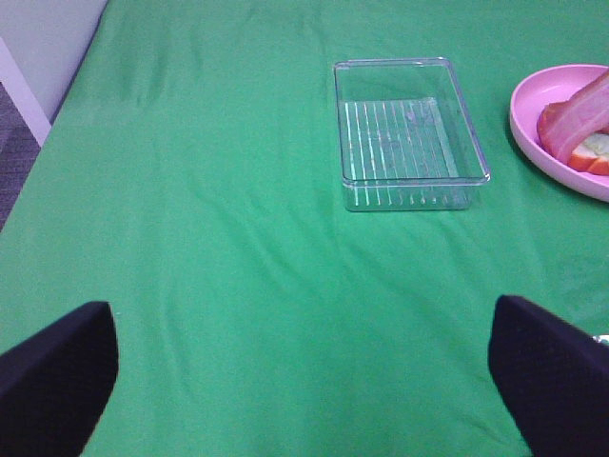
Prompt: So which is further, the surface at (x=24, y=43) or the surface at (x=280, y=32)?
a) the surface at (x=24, y=43)
b) the surface at (x=280, y=32)
Response: b)

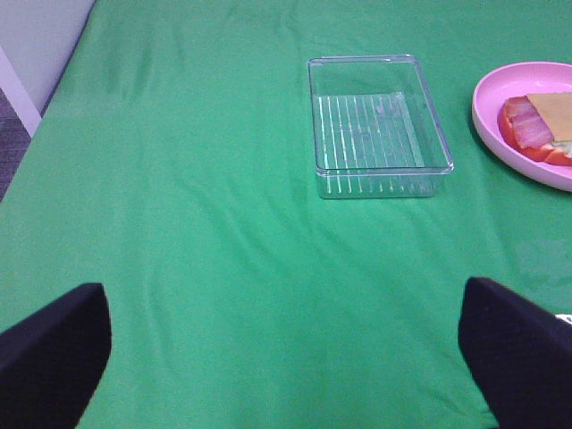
Prompt: So which is further, the surface at (x=409, y=164) or the surface at (x=165, y=367)?
a) the surface at (x=165, y=367)
b) the surface at (x=409, y=164)
Response: b)

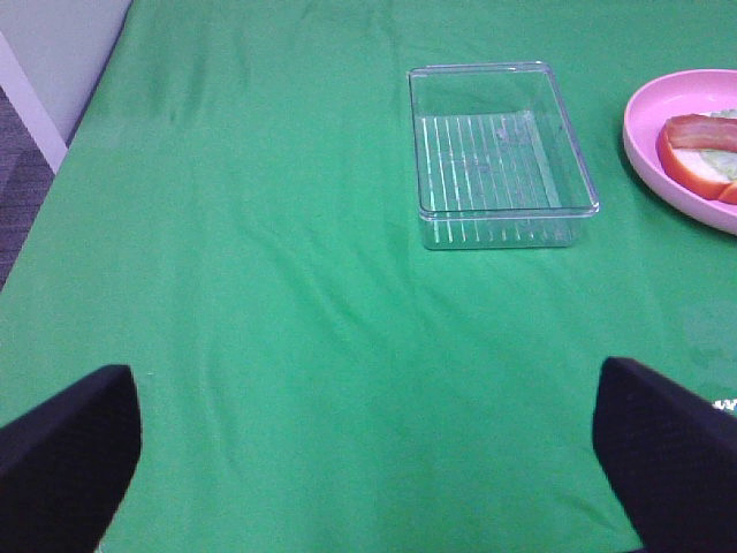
Prompt: So which is further, the surface at (x=697, y=136) or the surface at (x=598, y=22)?
a) the surface at (x=697, y=136)
b) the surface at (x=598, y=22)
Response: b)

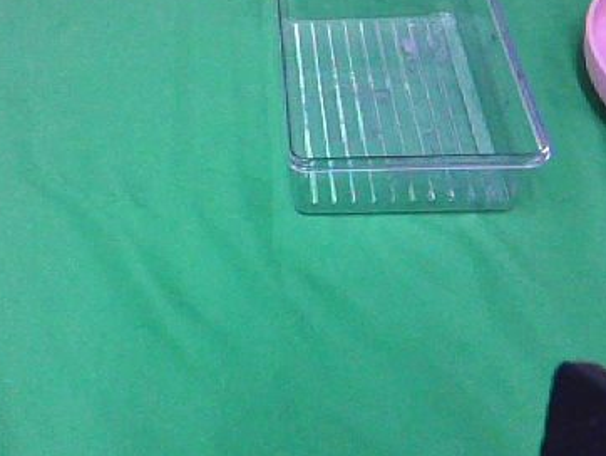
Prompt: So which is further, the surface at (x=4, y=339) or the surface at (x=586, y=108)?
a) the surface at (x=586, y=108)
b) the surface at (x=4, y=339)
Response: a)

